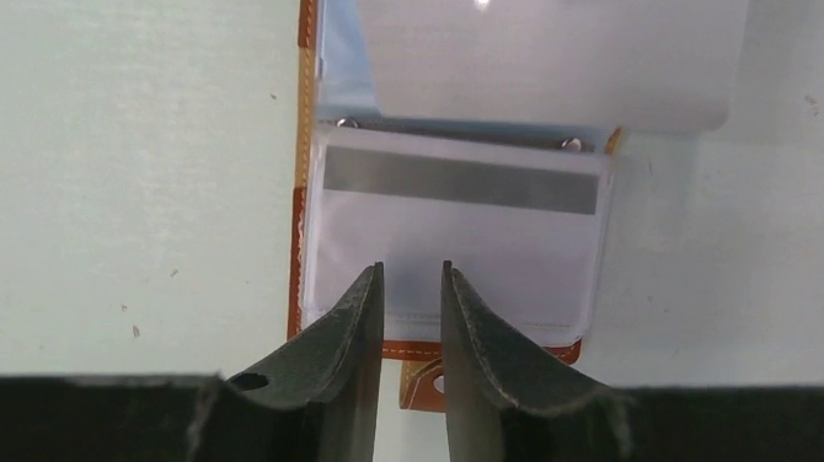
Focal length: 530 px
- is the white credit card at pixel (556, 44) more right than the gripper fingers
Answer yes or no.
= Yes.
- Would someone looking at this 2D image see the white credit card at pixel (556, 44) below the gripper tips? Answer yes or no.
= No.
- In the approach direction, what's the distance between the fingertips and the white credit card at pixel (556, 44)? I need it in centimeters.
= 1.9
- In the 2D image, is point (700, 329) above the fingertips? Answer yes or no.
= No.
